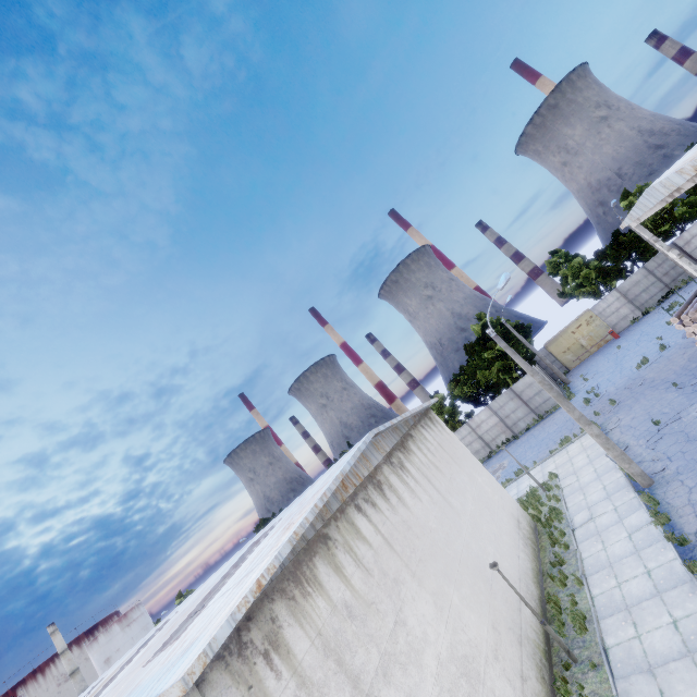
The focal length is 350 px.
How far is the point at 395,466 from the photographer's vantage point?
13102 millimetres

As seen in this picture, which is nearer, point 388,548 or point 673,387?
point 388,548

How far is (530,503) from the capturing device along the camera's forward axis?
19.5 meters

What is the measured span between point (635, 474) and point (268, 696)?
15.8m

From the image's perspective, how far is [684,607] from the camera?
9.44m

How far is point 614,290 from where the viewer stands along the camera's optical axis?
119 feet

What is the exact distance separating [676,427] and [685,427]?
0.47m

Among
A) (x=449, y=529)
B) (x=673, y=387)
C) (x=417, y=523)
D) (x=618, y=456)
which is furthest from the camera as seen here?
(x=673, y=387)

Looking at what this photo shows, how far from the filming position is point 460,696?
7.96m

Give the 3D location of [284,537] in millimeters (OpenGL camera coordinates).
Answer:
(-1418, -4206, -7758)

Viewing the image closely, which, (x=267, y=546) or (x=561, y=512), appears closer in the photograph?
(x=267, y=546)

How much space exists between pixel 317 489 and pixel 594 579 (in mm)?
10646

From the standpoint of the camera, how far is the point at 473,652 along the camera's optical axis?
9.12 meters

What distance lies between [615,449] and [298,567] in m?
14.2

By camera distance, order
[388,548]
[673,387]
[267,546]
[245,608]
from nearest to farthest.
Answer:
[245,608] → [267,546] → [388,548] → [673,387]

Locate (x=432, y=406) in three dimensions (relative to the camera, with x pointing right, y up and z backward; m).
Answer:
(9.19, -6.34, -37.94)

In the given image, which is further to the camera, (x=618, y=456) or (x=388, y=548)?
(x=618, y=456)

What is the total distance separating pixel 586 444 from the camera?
21344 millimetres

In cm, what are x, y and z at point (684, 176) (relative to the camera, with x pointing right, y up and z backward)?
(1529, 781, -1586)

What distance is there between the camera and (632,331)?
110ft

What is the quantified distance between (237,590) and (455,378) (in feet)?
125

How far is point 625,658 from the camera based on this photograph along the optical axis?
372 inches

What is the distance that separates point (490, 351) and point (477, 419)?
7452 mm
